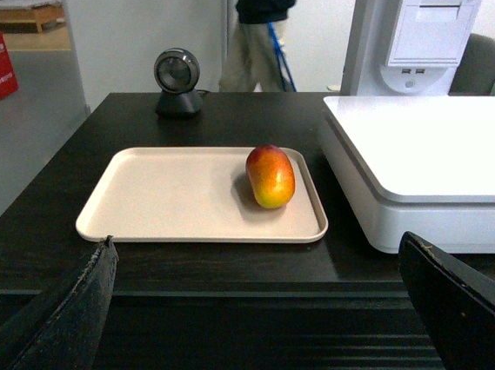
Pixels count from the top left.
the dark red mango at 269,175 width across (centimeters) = 5.8
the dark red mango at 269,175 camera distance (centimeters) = 44.0
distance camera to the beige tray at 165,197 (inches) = 19.1
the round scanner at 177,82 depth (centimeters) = 71.1
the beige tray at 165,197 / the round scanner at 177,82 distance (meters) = 0.312
